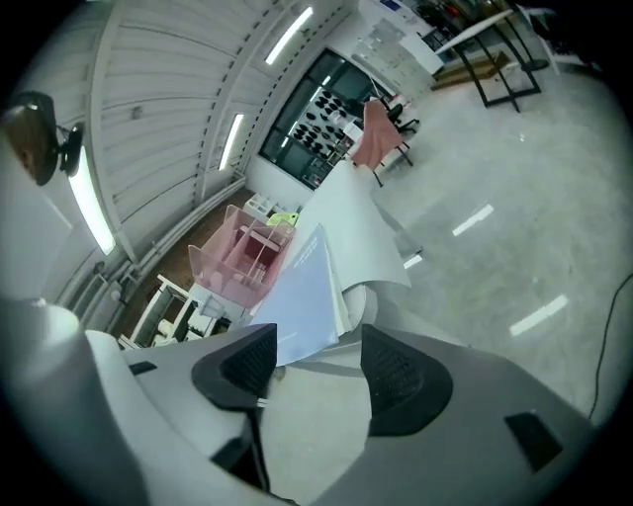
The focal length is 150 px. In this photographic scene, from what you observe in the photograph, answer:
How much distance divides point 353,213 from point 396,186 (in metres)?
1.792

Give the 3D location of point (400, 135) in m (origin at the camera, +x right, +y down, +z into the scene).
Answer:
(1.000, -1.367, 1.326)

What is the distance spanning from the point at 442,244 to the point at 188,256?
150.00 inches

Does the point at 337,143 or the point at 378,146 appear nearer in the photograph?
the point at 378,146

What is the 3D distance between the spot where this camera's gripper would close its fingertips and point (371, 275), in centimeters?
7.1

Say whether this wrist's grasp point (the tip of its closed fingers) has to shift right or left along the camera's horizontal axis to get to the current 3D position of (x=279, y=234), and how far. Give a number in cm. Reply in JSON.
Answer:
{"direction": "left", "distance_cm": 13.4}

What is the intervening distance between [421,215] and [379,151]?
3.285ft

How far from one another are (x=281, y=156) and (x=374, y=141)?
3.538 m

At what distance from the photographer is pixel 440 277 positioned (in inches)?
29.09

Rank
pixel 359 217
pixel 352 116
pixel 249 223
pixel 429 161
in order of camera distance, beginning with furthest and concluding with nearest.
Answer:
pixel 352 116 → pixel 429 161 → pixel 249 223 → pixel 359 217

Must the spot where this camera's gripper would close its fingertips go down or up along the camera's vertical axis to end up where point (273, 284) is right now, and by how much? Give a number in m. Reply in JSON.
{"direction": "down", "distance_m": 0.049}

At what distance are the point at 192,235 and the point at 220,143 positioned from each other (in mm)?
2133

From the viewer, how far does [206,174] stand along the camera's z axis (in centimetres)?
249.7

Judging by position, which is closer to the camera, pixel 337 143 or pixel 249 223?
pixel 249 223

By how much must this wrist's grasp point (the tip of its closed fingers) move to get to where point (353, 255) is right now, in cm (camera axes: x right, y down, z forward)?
(5.0, -5.0, 5.2)

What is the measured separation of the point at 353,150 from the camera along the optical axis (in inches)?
135.09

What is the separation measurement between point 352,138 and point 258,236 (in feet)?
12.035

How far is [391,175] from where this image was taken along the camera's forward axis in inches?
69.90

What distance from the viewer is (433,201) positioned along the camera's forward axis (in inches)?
39.43

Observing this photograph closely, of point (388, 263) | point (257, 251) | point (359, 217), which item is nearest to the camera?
point (388, 263)

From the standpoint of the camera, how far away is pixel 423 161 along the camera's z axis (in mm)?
1297

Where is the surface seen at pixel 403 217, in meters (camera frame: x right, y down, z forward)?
(0.831, -0.329, 1.255)

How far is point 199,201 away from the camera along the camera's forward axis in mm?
2914

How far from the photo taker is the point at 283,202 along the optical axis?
477.8cm

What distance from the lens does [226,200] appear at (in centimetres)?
384.9

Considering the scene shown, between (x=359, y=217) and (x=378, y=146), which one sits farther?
(x=378, y=146)

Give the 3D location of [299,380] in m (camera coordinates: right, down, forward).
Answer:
(-0.164, 1.403, 1.328)
